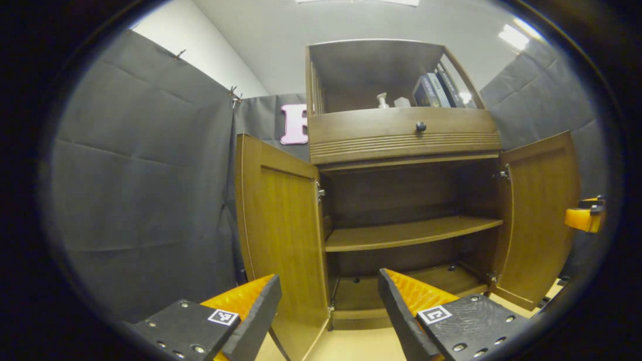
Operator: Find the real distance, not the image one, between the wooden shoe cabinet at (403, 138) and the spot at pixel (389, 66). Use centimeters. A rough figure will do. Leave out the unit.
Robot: 59
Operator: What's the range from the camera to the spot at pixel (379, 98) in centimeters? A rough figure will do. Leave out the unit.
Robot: 73
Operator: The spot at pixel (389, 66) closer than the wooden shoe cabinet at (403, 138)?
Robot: no
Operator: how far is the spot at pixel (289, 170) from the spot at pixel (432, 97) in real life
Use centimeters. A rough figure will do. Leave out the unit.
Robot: 70
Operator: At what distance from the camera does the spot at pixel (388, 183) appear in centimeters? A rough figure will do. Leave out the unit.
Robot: 74
